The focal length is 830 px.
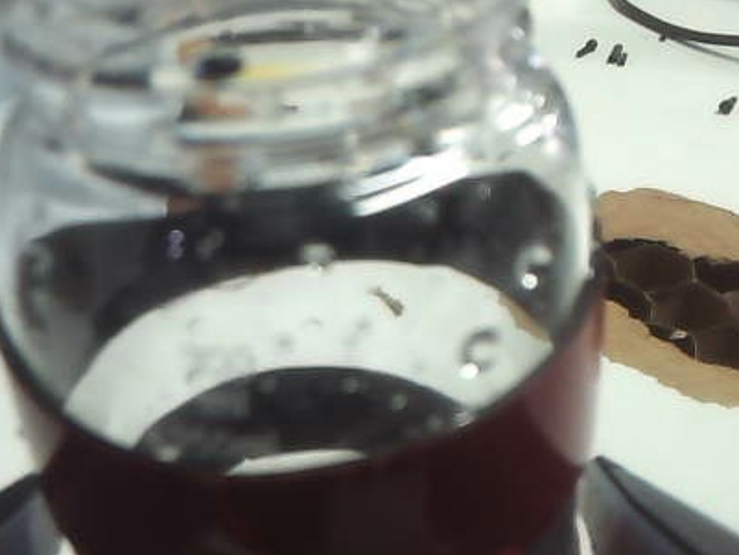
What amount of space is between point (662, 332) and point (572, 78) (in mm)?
168

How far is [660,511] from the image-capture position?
0.284 feet

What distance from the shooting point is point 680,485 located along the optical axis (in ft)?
0.588

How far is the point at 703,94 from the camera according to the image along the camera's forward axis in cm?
33.0

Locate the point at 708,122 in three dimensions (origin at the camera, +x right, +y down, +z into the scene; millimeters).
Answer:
(122, -56, 310)

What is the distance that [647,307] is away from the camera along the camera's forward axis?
8.88 inches

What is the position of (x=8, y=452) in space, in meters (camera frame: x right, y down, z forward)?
(-0.091, 0.044, 0.207)

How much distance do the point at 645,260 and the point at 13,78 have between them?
235 mm

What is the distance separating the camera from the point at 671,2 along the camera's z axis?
1.408ft

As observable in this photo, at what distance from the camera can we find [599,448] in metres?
0.189

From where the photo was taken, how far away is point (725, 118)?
1.023 feet

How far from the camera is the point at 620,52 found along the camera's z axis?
0.364m

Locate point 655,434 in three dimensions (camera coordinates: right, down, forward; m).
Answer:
(0.063, 0.035, 0.190)

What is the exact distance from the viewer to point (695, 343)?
0.213 meters
